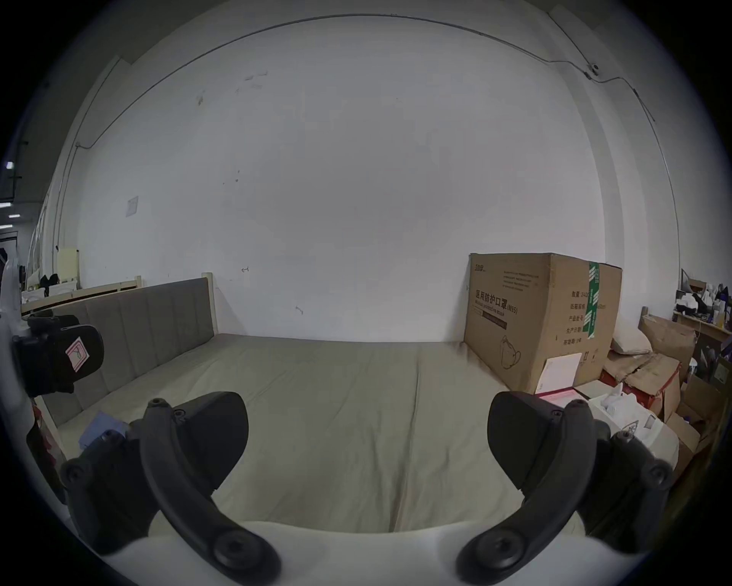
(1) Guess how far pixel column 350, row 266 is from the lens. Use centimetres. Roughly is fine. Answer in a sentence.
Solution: The camera sees pixel column 350, row 266 at a depth of 111 cm.
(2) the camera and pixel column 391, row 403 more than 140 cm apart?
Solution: no
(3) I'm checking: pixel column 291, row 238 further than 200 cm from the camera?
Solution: no
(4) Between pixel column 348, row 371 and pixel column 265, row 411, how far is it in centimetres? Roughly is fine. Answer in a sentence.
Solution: A string stretched from pixel column 265, row 411 to pixel column 348, row 371 would measure 37 cm.
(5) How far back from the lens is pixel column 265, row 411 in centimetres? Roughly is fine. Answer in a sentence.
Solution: The z-distance from the camera to pixel column 265, row 411 is 54 cm.
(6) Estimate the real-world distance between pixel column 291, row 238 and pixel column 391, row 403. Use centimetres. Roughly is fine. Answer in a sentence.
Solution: Pixel column 291, row 238 and pixel column 391, row 403 sit about 92 cm from each other.
